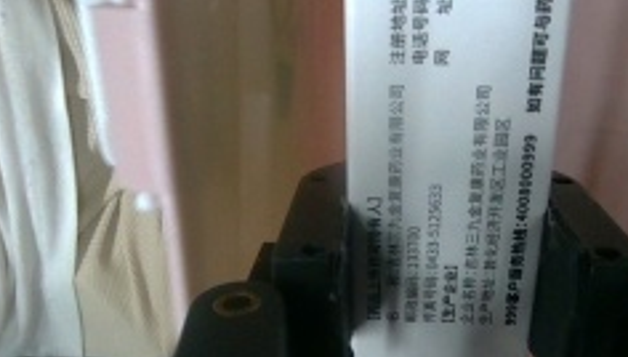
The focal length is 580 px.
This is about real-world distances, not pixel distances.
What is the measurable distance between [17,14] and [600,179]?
0.821 ft

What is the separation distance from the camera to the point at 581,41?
0.19m

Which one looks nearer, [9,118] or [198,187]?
[198,187]

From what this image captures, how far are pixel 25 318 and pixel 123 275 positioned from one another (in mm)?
69

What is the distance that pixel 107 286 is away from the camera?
1.095ft

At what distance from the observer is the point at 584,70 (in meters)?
0.20

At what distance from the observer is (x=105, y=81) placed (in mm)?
102

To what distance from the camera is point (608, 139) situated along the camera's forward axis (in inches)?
8.02

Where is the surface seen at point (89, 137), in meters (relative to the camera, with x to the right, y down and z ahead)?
(-0.111, -0.020, 0.302)

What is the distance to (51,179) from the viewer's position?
297 mm

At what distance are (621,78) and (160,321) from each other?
271 mm

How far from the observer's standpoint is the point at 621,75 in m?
0.19

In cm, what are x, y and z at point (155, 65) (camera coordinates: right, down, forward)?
(-2.6, -1.8, 9.8)

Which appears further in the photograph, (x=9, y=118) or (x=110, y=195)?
(x=110, y=195)

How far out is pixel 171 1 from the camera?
100 millimetres

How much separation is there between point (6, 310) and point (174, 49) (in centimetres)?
28.9

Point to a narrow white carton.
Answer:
[453, 67]
